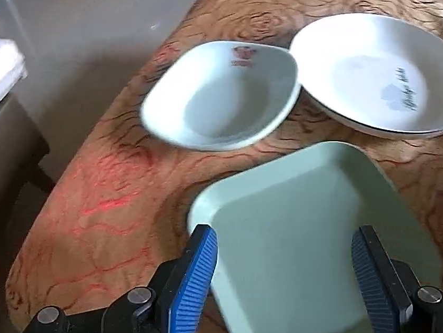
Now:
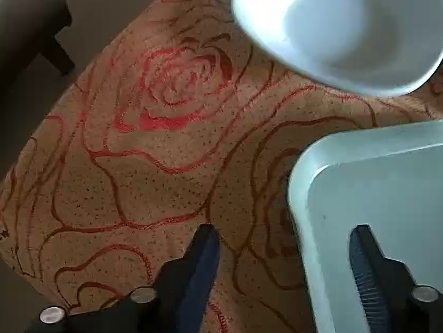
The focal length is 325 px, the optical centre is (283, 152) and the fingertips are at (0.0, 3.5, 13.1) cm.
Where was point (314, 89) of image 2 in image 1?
[210, 156]
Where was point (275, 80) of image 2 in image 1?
[182, 158]
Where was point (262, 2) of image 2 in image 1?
[164, 108]
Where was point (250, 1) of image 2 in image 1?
[155, 108]
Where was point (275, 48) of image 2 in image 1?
[176, 138]
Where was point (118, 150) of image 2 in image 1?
[87, 225]
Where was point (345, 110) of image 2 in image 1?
[234, 165]
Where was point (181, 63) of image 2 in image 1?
[120, 162]
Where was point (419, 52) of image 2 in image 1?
[276, 105]
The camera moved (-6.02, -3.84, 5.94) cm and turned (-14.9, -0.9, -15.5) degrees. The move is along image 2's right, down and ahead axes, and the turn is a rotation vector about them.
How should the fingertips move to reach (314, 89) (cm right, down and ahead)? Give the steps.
In image 1: (210, 156)
Lens distortion: small
Without the rotation = (210, 156) rotated by (14.9, 0.9, 15.5) degrees = (226, 51)
Disparity in x = 226 - 314 = -88 px
Pixels from centre = 226 - 283 = -57 px
Depth = (focal length * move right - pixels from centre * move ahead) / disparity = (325 * (-6.02) - (-57) * 5.94) / (-88) = (-1956.5 - (-338.58)) / (-88) = -1617.92 / (-88) = 18.4 cm
Right of the camera = (x - centre x) * depth / focal length = (314 - 283) * 18.4 / 325 = 1.8 cm
Down from the camera = (y - centre y) * depth / focal length = (89 - 152) * 18.4 / 325 = -3.6 cm
From the fingertips = (right, down, depth) - fingertips = (1.8, -3.6, 18.4) - (0.0, 3.5, 13.1) = (1.8, -7.1, 5.3) cm
If I closed now, would that point be between the fingertips? no
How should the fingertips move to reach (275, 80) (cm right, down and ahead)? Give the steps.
In image 1: (182, 158)
Lens distortion: small
Without the rotation = (182, 158) rotated by (14.9, 0.9, 15.5) degrees = (197, 45)
Disparity in x = 197 - 275 = -78 px
Pixels from centre = 197 - 283 = -86 px
Depth = (focal length * move right - pixels from centre * move ahead) / disparity = (325 * (-6.02) - (-86) * 5.94) / (-78) = (-1956.5 - (-510.84)) / (-78) = -1445.66 / (-78) = 18.5 cm
Right of the camera = (x - centre x) * depth / focal length = (275 - 283) * 18.5 / 325 = -0.5 cm
Down from the camera = (y - centre y) * depth / focal length = (80 - 152) * 18.5 / 325 = -4.1 cm
From the fingertips = (right, down, depth) - fingertips = (-0.5, -4.1, 18.5) - (0.0, 3.5, 13.1) = (-0.5, -7.6, 5.4) cm
If I closed now, would that point be between the fingertips? no
